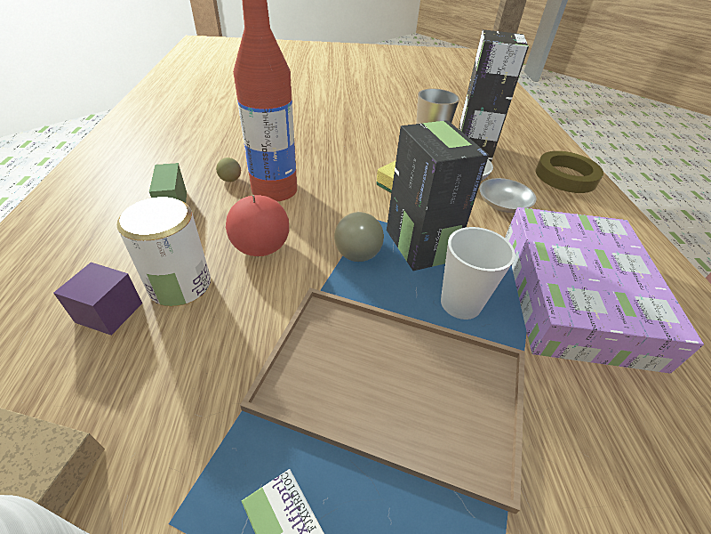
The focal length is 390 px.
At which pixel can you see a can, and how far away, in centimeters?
(165, 250), 40.6 centimeters

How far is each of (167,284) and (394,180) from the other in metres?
0.309

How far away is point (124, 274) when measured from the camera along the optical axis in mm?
431

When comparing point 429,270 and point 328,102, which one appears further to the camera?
point 328,102

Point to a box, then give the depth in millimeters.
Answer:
(432, 190), 442 millimeters

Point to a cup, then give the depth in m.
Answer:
[469,279], 0.420 m

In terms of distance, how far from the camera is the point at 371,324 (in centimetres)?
45.9

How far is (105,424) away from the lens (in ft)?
1.192

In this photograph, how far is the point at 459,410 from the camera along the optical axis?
0.387 meters

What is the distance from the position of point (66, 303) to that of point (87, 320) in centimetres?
2.8

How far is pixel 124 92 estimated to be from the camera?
2297 millimetres

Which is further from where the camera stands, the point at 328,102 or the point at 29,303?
the point at 328,102

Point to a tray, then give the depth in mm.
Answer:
(399, 395), 396 mm

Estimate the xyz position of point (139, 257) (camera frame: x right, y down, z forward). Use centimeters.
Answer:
(-22.5, -1.0, 40.9)

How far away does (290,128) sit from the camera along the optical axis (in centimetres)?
56.9

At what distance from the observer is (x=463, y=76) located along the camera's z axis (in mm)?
1123

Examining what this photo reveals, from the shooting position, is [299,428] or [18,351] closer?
[299,428]

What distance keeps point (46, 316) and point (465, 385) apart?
1.555ft

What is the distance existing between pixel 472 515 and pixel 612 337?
23.1 centimetres

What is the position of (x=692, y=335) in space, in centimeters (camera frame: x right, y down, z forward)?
(34.8, 7.1, 40.3)

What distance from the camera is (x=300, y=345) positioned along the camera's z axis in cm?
43.2
